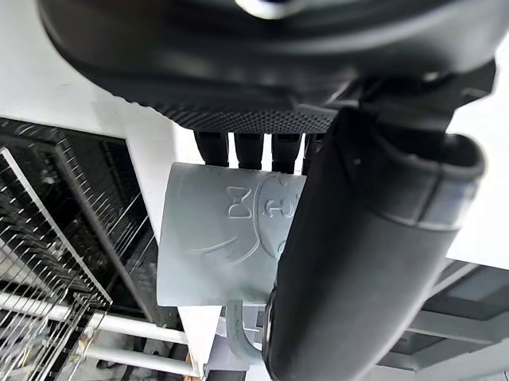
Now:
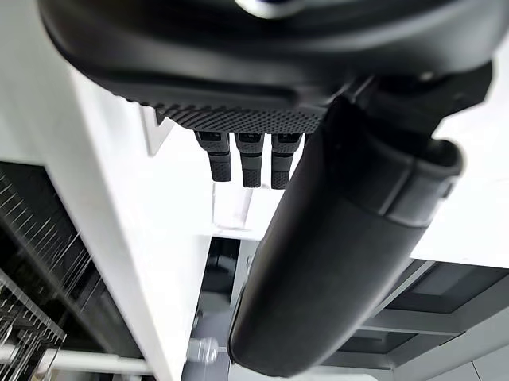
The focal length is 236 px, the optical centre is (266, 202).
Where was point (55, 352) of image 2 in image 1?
[102, 315]
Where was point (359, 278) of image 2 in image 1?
on the gripper
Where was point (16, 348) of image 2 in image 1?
[70, 307]
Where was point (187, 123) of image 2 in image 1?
on the gripper
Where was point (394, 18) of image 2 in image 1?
on the gripper
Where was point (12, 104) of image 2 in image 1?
hidden
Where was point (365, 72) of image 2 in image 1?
on the gripper
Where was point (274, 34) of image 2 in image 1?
on the gripper
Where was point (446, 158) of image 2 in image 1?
on the gripper
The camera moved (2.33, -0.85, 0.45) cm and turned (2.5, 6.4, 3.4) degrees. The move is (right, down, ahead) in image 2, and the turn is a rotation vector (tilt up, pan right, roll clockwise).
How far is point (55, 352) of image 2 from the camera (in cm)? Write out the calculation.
Match in image 1: (102, 315)
Lens distortion: small
Corrected for the turn = (102, 315) rotated by (-2.5, -6.4, -3.4) degrees = (63, 351)
Parallax in x = 63 − 55 = 8 px, too small to triangulate
Depth by eye ≈ 55.7 cm
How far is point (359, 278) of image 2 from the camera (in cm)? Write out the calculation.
Match in image 1: it moves with the camera, so can't triangulate
Depth by eye ≈ 5.0 cm
